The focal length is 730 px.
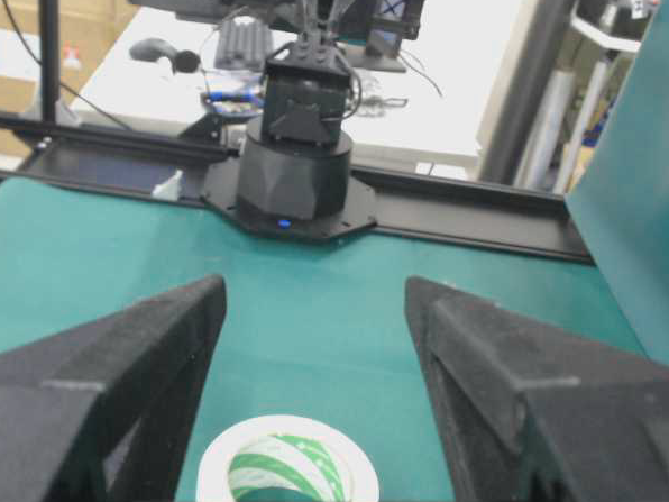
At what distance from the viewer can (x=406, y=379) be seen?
0.617 meters

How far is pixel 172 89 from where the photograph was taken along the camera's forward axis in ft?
4.737

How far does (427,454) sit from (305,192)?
36.3 centimetres

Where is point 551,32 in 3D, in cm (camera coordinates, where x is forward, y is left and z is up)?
(260.5, -76.8, 77.4)

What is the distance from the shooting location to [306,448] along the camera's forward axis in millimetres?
471

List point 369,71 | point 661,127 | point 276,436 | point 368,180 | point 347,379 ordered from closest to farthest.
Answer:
point 276,436, point 347,379, point 661,127, point 368,180, point 369,71

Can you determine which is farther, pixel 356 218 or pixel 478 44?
pixel 478 44

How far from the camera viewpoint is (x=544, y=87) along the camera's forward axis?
2709 mm

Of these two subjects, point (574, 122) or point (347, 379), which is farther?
point (574, 122)

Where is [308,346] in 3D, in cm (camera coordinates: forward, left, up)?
(63.7, 2.3, -8.4)

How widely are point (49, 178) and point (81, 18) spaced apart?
2013 mm

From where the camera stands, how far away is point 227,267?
28.80 inches

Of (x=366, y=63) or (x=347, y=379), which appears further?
(x=366, y=63)

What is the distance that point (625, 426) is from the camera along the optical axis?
7.5 centimetres

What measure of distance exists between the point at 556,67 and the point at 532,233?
199.2 centimetres

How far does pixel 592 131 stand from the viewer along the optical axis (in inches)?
108.25

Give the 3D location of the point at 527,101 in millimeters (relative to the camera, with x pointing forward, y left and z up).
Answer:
(2701, -707, 548)

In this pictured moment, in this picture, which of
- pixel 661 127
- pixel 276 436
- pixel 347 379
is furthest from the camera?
pixel 661 127

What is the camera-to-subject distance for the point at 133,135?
0.979m

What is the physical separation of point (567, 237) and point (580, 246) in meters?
0.021

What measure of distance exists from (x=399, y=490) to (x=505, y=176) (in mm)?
2431

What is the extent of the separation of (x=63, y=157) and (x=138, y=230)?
0.717 feet

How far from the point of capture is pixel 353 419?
22.11 inches
